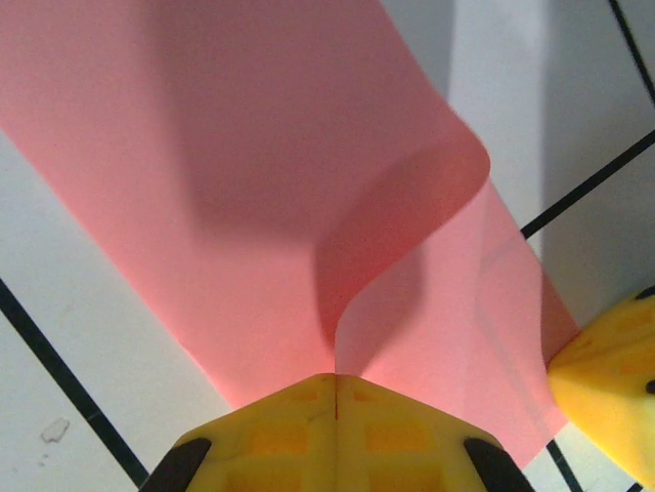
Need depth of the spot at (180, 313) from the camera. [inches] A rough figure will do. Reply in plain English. The camera sees the spot at (180, 313) at a depth of 4 in.
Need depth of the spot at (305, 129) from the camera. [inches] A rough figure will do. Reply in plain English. The camera sees the spot at (305, 129) at a depth of 4 in.
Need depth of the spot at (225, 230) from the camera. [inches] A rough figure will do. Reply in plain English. The camera sees the spot at (225, 230) at a depth of 4 in.
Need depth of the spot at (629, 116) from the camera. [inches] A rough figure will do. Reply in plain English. The camera sees the spot at (629, 116) at a depth of 5 in.
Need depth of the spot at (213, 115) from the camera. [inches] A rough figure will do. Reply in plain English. The camera sees the spot at (213, 115) at a depth of 4 in.
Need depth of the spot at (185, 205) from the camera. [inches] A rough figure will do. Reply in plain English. The camera sees the spot at (185, 205) at a depth of 4 in.
